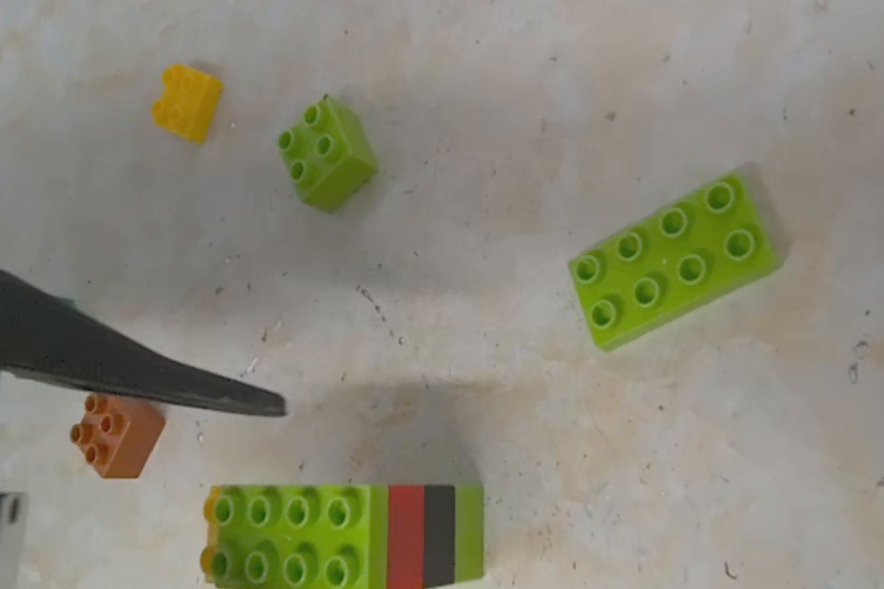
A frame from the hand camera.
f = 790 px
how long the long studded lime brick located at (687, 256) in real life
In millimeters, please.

64

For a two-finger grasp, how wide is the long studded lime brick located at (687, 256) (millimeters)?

33

